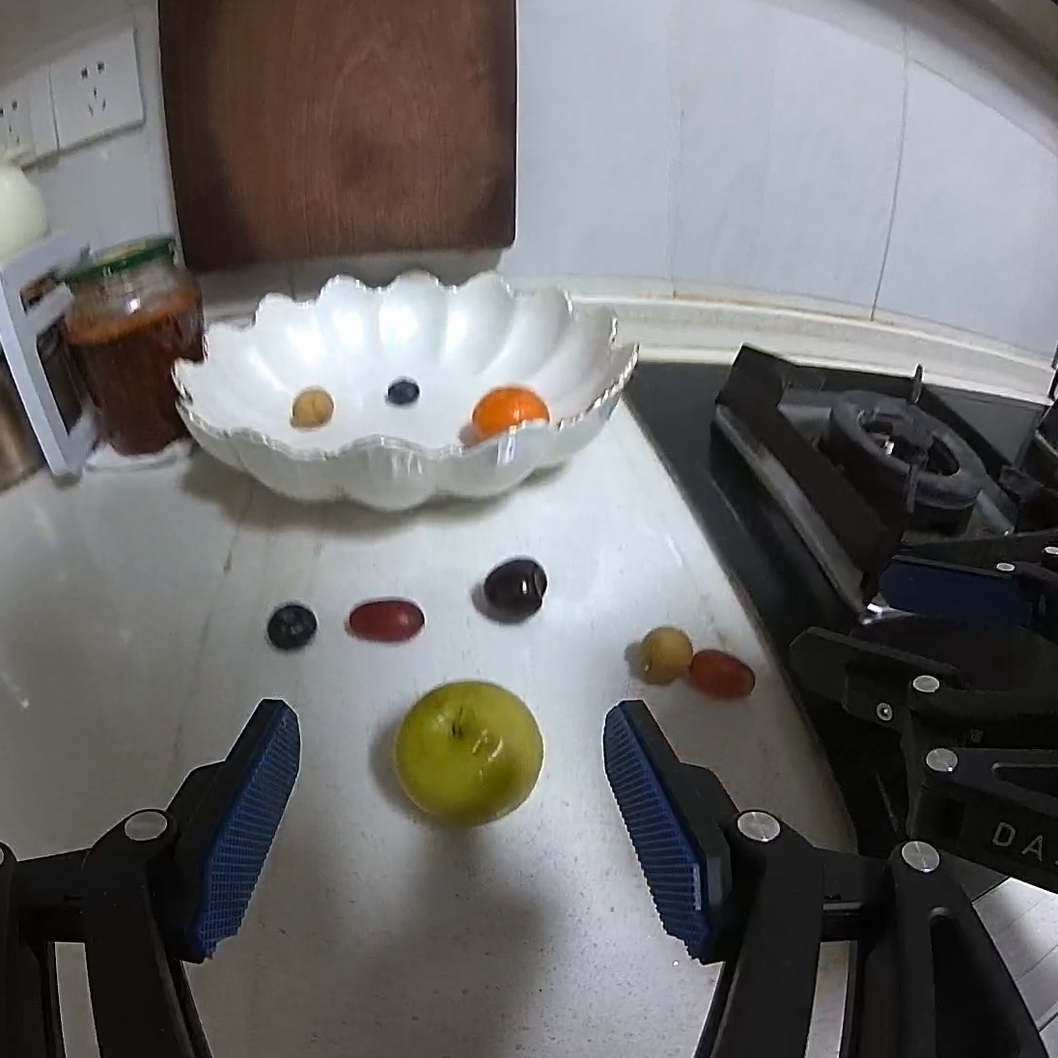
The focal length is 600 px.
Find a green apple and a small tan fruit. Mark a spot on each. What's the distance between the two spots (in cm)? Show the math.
Green apple: at (470, 744), depth ~ 17.3 cm
Small tan fruit: at (663, 649), depth ~ 22.7 cm
Difference in the image plane ~ 8.2 cm
Depth difference = 22.7 - 17.3 = 5.4 cm
Straight-line distance = sqrt(difference in the image plane**2 + depth difference**2) = sqrt(8.2**2 + 5.4**2) = 9.8 cm
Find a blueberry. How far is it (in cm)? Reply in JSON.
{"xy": [293, 623], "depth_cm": 25.2}
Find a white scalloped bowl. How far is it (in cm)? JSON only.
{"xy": [470, 339], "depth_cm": 45.1}
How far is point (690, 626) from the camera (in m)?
0.26
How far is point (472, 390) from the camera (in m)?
0.42
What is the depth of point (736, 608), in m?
0.26
